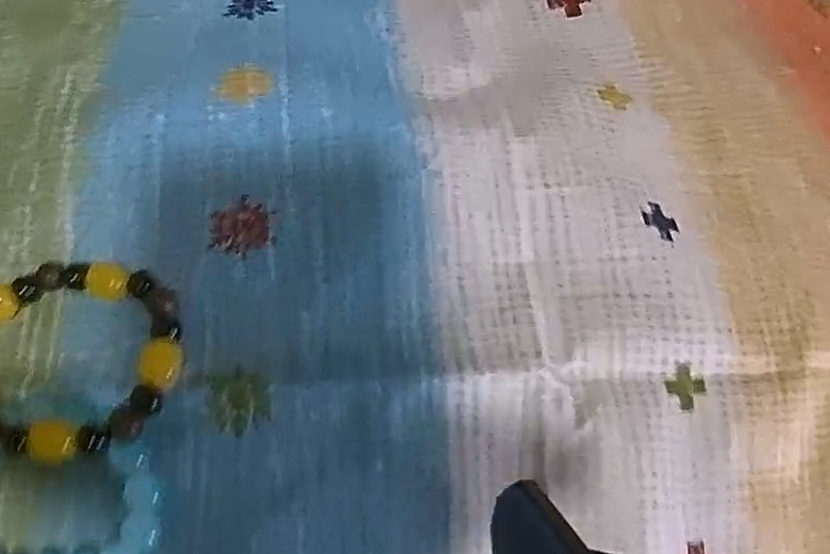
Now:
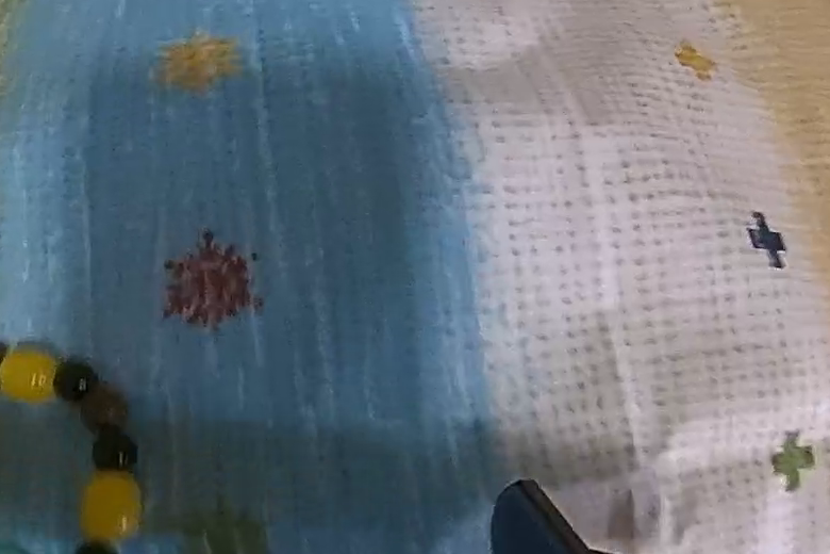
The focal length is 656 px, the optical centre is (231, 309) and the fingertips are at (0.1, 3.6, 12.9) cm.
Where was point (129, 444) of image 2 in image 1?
[177, 325]
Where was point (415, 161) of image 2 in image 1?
[388, 155]
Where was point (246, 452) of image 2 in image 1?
[259, 336]
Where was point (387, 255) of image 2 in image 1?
[367, 216]
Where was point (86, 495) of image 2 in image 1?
[143, 355]
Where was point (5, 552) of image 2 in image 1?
[74, 400]
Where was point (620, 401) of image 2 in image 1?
[532, 321]
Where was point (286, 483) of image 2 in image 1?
[286, 358]
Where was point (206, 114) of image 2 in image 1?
[247, 119]
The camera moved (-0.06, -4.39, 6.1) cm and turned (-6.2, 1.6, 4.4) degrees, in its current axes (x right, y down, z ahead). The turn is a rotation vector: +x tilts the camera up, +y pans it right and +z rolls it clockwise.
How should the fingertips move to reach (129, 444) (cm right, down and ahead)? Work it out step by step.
Match in image 1: (177, 325)
Lens distortion: small
With the camera's turn undone = (177, 325) rotated by (6.2, -1.6, -4.4) degrees = (157, 259)
Disparity in y = 259 − 444 = -185 px
Pixels from centre = 259 − 309 = -50 px
Depth = (focal length × move down − pixels from centre × move ahead) / disparity = (656 × (-4.39) − (-50) × 6.1) / (-185) = (-2879.84 − (-305)) / (-185) = -2574.84 / (-185) = 13.9 cm
Right of the camera = (x − centre x) × depth / focal length = (129 − 231) × 13.9 / 656 = -2.2 cm
Down from the camera = (y − centre y) × depth / focal length = (444 − 309) × 13.9 / 656 = 2.9 cm
Offset = (right, down, depth) − fingertips = (-2.2, 2.9, 13.9) − (0.1, 3.6, 12.9) = (-2.3, -0.7, 1.0) cm
If I closed now, would that point be between the fingertips? maybe
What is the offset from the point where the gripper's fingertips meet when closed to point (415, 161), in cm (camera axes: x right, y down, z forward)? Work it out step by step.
Match in image 1: (388, 155)
Lens distortion: small
With the camera's turn undone = (388, 155) rotated by (6.2, -1.6, -4.4) degrees = (358, 68)
Disparity in y = 68 − 161 = -93 px
Pixels from centre = 68 − 309 = -241 px
Depth = (focal length × move down − pixels from centre × move ahead) / disparity = (656 × (-4.39) − (-241) × 6.1) / (-93) = (-2879.84 − (-1470.1)) / (-93) = -1409.74 / (-93) = 15.2 cm
Right of the camera ≈ 4.5 cm
Down from the camera ≈ -3.6 cm
Offset = (right, down, depth) − fingertips = (4.5, -3.6, 15.2) − (0.1, 3.6, 12.9) = (4.4, -7.2, 2.3) cm
If I closed now, would that point be between the fingertips? no
